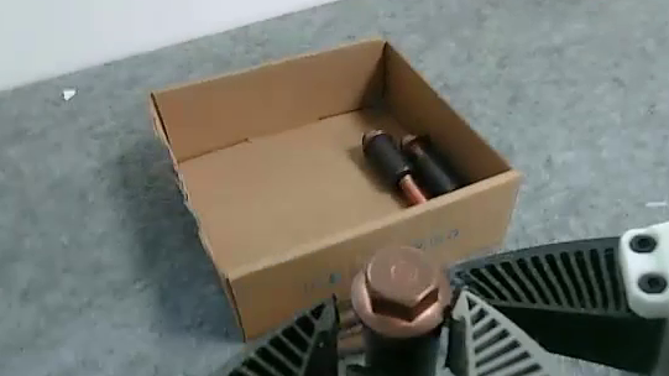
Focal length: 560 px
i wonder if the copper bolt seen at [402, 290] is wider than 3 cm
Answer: no
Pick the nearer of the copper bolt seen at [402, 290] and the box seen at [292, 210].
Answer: copper bolt
